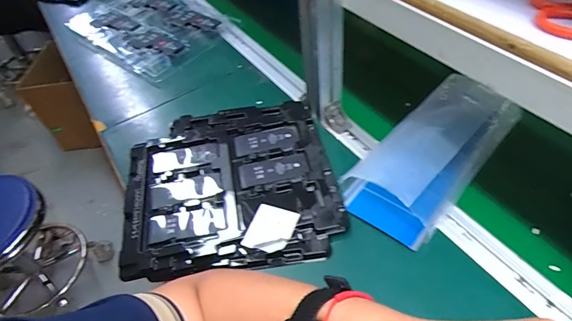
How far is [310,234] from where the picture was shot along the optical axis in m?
0.445

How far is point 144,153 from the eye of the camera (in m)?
0.548

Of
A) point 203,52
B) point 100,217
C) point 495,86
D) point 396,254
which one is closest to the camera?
point 495,86

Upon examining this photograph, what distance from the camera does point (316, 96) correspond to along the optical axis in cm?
55.2

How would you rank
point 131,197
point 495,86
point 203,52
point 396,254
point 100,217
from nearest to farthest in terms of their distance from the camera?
1. point 495,86
2. point 396,254
3. point 131,197
4. point 203,52
5. point 100,217

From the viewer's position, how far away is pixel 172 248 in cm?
43.8

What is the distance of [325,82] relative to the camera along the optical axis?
531 millimetres

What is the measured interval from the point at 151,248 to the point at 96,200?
109.7 cm

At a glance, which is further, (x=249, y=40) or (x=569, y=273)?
(x=249, y=40)

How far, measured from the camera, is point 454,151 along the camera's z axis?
1.496 feet

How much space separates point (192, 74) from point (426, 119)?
1.349ft

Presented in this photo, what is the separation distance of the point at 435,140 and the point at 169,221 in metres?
0.347

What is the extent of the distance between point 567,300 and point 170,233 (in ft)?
1.448

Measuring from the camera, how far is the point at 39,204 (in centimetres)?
96.2

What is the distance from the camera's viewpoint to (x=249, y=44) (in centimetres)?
75.2

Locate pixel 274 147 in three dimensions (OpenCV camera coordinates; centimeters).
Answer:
(-1.6, -1.9, 53.6)

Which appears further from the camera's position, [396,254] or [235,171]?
[235,171]

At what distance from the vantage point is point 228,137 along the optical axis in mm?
554

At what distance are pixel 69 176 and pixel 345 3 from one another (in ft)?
4.662

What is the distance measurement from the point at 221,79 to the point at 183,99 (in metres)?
0.077

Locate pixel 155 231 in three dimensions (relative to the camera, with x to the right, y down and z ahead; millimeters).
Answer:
(-161, 87, 462)

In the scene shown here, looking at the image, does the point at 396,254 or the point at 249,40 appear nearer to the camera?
the point at 396,254

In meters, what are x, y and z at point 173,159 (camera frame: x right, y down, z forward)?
(-0.160, -0.001, 0.535)
